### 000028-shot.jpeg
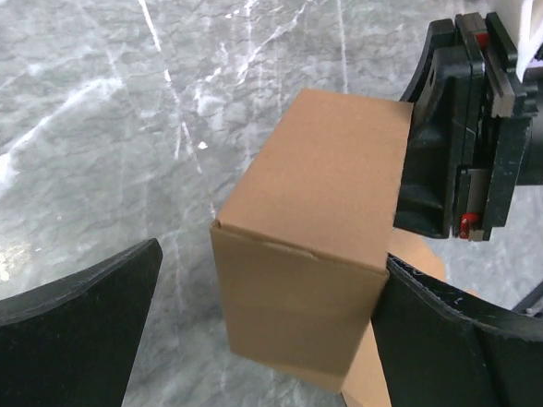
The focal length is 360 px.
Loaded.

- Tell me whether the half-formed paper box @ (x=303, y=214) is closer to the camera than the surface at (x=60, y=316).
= no
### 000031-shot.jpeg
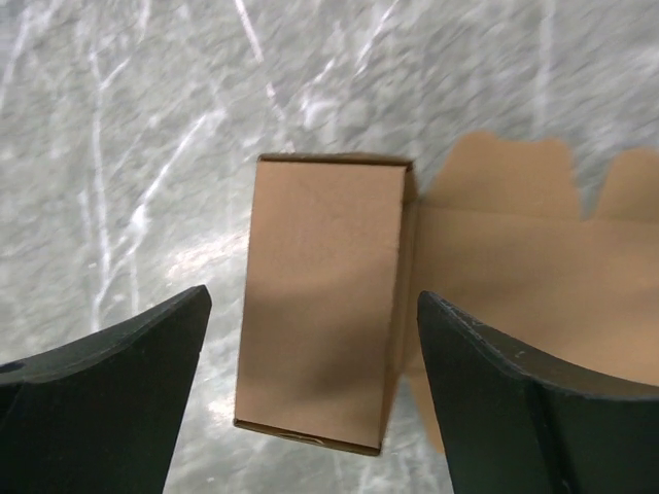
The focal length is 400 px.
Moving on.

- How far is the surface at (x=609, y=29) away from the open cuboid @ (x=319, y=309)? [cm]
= 24.7
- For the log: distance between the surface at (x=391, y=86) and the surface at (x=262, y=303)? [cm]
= 17.0
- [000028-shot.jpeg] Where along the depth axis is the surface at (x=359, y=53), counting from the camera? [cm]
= 37.6
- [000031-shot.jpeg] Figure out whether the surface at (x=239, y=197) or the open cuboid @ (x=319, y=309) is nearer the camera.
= open cuboid @ (x=319, y=309)
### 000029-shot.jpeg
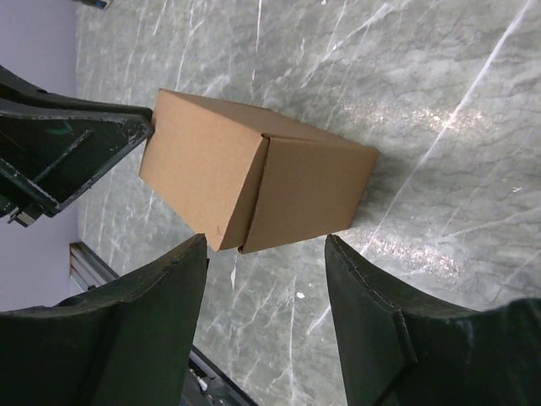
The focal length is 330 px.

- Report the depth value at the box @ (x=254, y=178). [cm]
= 15.2
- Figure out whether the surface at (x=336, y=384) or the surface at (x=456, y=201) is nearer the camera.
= surface at (x=456, y=201)
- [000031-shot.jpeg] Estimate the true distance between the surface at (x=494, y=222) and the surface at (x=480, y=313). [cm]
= 5.6
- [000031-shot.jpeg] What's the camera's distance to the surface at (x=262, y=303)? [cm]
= 15.6
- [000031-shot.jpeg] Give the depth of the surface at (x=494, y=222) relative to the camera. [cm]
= 24.6
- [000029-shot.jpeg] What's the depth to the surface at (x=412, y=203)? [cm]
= 20.7
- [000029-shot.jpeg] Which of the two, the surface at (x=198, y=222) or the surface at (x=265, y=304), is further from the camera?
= surface at (x=265, y=304)
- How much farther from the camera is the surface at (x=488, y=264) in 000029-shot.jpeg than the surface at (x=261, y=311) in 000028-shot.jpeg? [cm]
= 3.4
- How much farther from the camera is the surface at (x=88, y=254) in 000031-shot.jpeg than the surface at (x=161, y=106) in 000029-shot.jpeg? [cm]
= 6.3
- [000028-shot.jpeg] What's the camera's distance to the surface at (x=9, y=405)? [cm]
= 6.9
